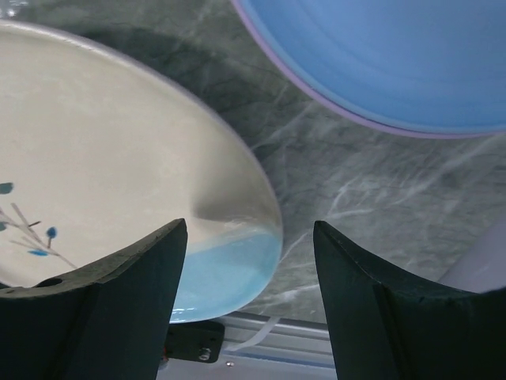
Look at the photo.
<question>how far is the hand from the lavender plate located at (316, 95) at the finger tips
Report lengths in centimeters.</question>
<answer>6.7 cm.</answer>
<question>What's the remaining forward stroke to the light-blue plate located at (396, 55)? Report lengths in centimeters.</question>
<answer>4.4 cm.</answer>
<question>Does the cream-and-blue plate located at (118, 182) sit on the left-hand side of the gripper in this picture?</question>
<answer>Yep.</answer>
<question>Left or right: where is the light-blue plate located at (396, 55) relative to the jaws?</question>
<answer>Right.</answer>
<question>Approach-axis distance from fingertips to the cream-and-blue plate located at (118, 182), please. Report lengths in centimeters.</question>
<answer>1.6 cm.</answer>
